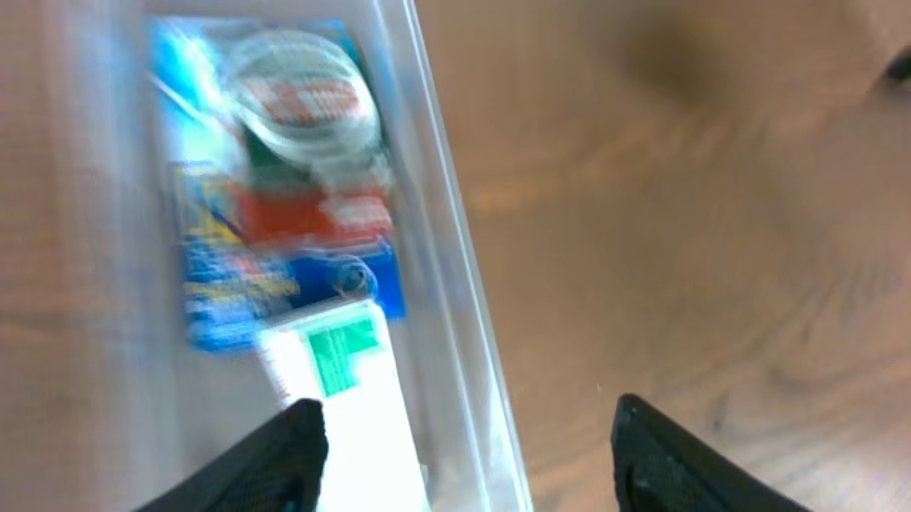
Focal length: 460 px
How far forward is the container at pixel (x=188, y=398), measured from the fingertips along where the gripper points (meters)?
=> Close to 0.10 meters.
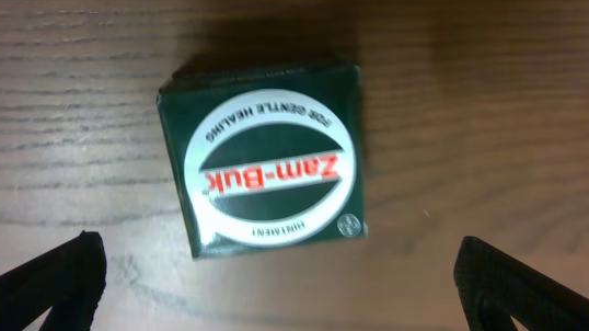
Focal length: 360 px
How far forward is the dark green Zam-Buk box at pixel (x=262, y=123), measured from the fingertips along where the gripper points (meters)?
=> Close to 0.03 meters.
